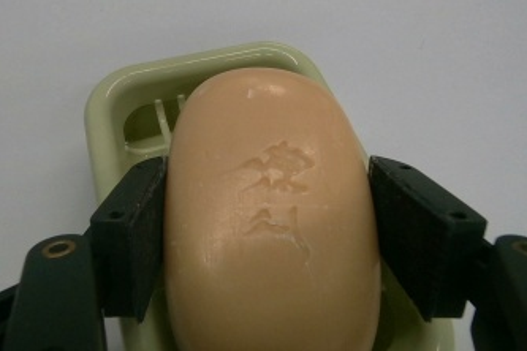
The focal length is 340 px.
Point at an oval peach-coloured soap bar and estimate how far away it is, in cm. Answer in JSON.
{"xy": [272, 253], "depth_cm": 7.3}
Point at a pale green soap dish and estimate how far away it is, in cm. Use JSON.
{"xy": [138, 97], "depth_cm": 12.3}
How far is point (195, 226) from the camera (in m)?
0.08
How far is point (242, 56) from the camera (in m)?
0.13
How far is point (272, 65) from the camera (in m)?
0.14
